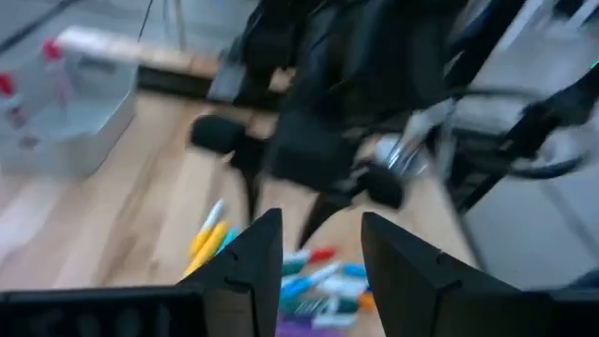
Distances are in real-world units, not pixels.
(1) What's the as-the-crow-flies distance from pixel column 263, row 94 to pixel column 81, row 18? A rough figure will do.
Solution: I'd say 2.46 m.
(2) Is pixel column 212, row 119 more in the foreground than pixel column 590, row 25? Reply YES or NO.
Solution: YES
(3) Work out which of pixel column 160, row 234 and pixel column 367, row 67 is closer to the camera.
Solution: Pretty sure it's pixel column 367, row 67.
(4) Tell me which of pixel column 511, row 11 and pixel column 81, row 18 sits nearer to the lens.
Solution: It's pixel column 511, row 11.
